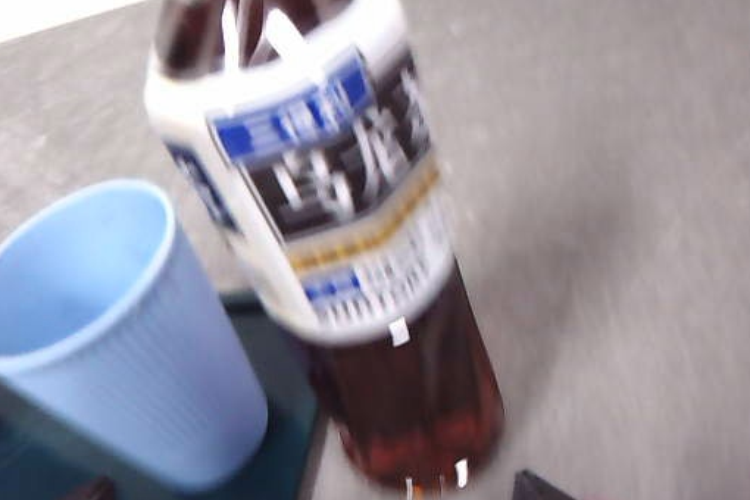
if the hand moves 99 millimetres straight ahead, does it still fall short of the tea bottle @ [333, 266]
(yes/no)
no
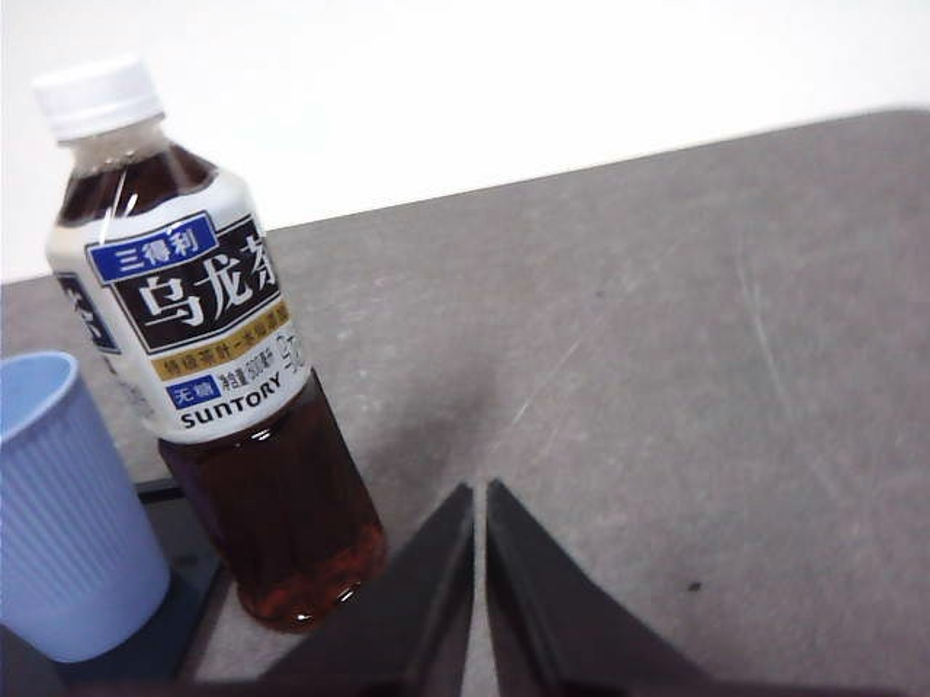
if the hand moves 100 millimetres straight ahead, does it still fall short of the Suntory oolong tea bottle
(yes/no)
no
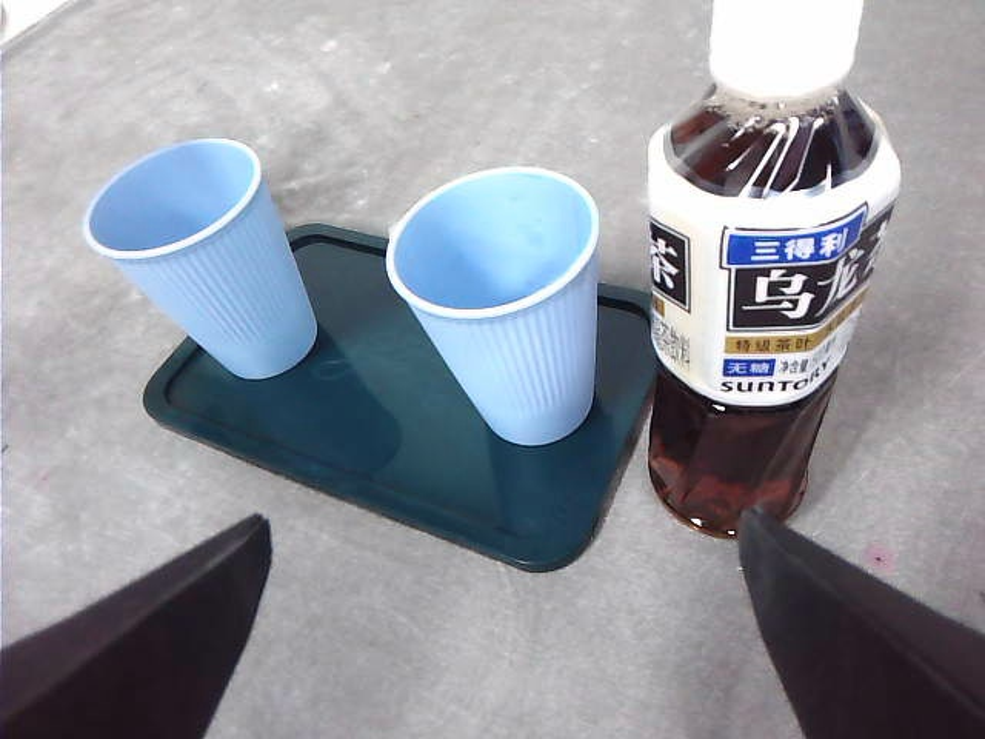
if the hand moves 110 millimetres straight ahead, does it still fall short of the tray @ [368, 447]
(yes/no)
yes
